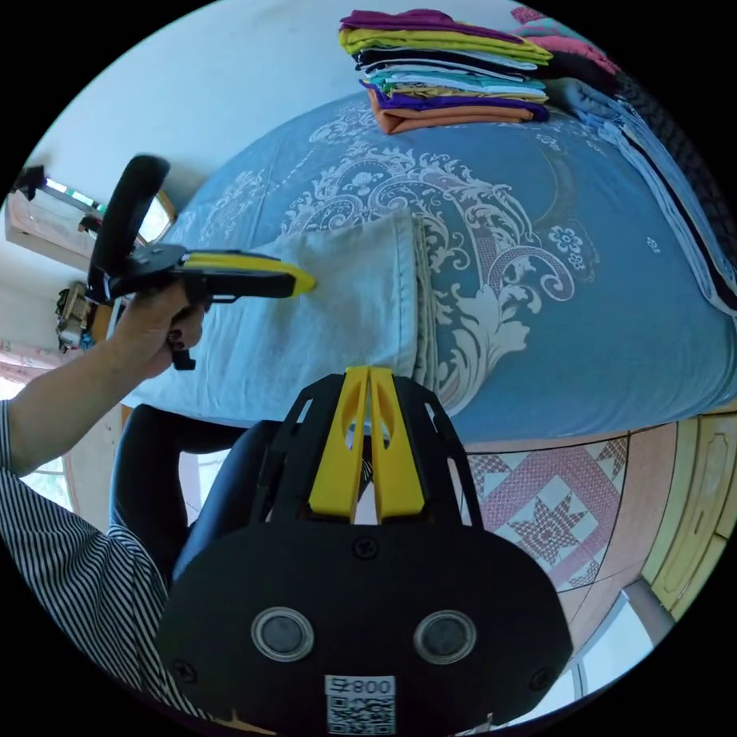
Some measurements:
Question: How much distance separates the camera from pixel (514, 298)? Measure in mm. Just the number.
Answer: 271

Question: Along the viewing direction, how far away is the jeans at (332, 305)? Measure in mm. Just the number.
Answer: 368

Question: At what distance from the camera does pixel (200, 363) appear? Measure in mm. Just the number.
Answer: 491

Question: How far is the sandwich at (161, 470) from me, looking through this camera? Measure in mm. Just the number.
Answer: not found

